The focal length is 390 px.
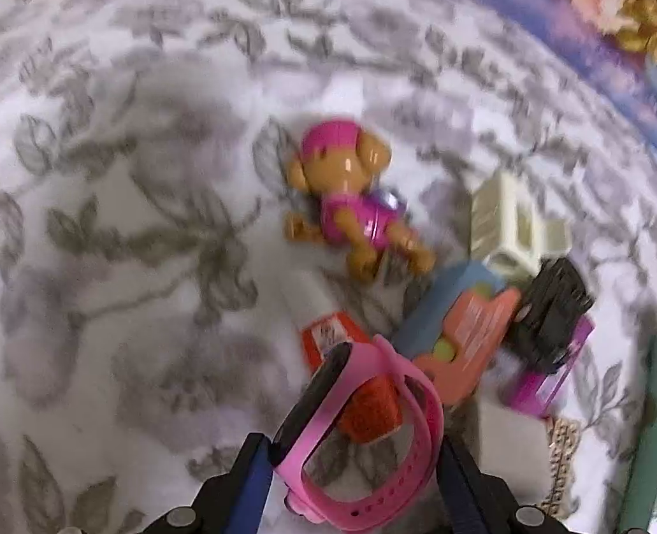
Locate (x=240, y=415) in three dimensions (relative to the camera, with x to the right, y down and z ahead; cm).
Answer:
(-3.6, 5.8, 14.7)

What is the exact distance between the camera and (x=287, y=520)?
134 millimetres

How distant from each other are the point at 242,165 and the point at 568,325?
18.2cm

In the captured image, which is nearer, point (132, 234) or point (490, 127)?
point (132, 234)

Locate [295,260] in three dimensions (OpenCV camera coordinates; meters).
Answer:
(-0.015, -0.003, 0.176)

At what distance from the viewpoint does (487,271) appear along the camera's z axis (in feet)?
0.575

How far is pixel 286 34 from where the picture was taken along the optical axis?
0.237 metres

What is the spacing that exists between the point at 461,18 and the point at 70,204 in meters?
0.346

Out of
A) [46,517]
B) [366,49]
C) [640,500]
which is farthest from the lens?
[366,49]

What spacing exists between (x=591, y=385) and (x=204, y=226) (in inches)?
9.17

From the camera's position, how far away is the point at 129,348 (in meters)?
0.146

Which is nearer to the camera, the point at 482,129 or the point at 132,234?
the point at 132,234

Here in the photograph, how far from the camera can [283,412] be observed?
0.495 feet

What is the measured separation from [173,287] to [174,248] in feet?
0.060

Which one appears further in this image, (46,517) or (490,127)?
(490,127)

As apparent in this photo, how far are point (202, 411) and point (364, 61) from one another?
232mm

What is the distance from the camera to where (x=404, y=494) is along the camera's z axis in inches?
4.31

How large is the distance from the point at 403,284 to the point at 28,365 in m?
0.179

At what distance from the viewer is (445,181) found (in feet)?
0.704

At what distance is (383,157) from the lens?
6.61 inches

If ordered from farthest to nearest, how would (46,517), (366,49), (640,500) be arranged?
(366,49)
(640,500)
(46,517)

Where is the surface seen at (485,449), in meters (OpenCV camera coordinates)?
(0.059, 0.067, 0.127)

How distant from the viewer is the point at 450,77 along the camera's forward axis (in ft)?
0.839
